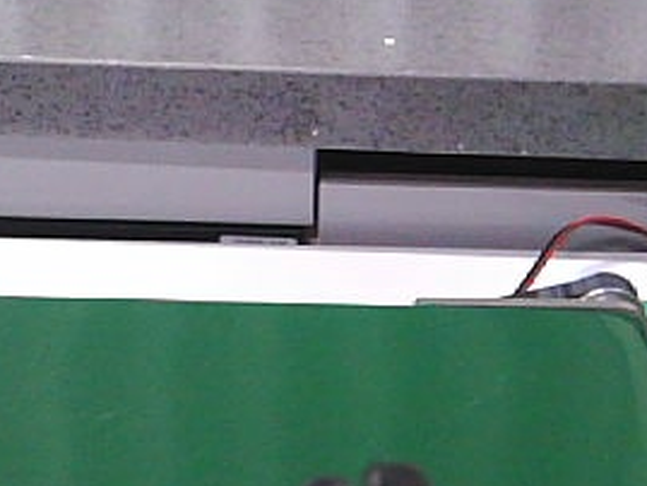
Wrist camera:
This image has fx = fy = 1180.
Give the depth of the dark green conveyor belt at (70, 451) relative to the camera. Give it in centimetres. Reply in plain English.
Roughly 32.4 centimetres.

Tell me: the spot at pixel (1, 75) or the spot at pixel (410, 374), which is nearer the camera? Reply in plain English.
The spot at pixel (410, 374) is the nearer one.

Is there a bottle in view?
No, there is no bottle in view.

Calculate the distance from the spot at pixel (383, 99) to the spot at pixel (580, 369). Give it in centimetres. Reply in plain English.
approx 21.1 centimetres

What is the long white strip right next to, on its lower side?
The green surface

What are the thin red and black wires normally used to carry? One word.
Electricity

